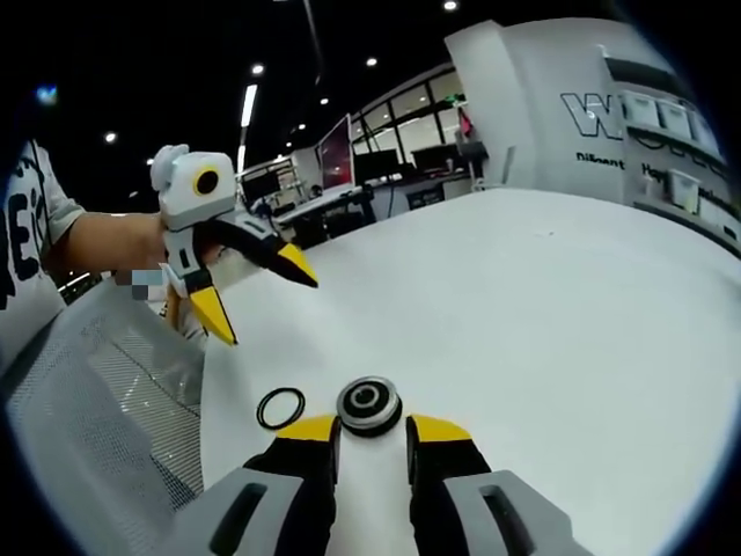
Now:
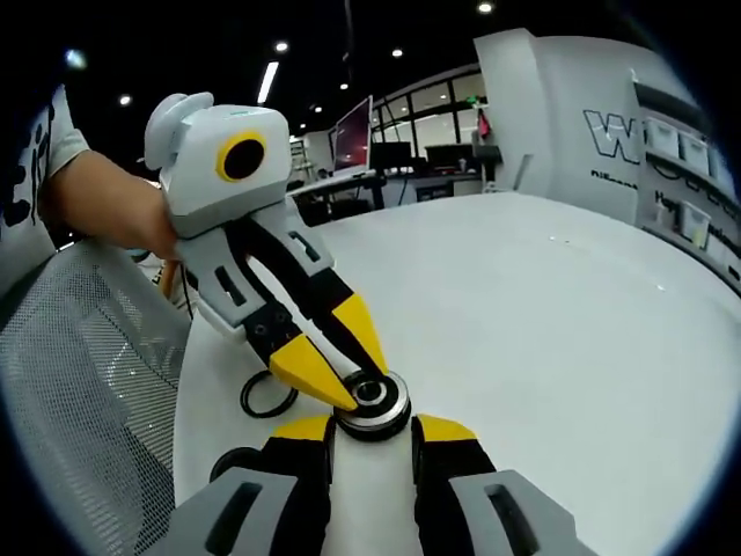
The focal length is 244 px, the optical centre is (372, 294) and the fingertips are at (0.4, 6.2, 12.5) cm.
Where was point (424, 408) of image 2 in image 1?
[418, 408]
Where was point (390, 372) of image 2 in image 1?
[382, 378]
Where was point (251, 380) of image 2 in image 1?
[266, 397]
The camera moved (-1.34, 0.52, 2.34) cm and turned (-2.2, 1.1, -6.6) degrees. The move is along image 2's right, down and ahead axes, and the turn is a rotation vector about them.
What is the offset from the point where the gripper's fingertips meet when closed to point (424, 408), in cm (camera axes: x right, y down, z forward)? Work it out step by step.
Same point in image 1: (418, 408)
Lens distortion: too large to triangulate
Estimated depth ≈ 13.1 cm
Right of the camera ≈ 3.0 cm
Down from the camera ≈ 6.7 cm
Offset = (right, down, depth) - fingertips = (3.0, 6.7, 13.1) - (0.4, 6.2, 12.5) = (2.6, 0.5, 0.6) cm
Is that point where the fingertips would close? maybe
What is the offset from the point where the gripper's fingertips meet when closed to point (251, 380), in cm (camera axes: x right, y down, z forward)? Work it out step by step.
Same point in image 1: (266, 397)
Lens distortion: too large to triangulate
Estimated depth ≈ 16.1 cm
Right of the camera ≈ -9.2 cm
Down from the camera ≈ 6.5 cm
Offset = (right, down, depth) - fingertips = (-9.2, 6.5, 16.1) - (0.4, 6.2, 12.5) = (-9.6, 0.3, 3.6) cm
Is that point where the fingertips would close? no
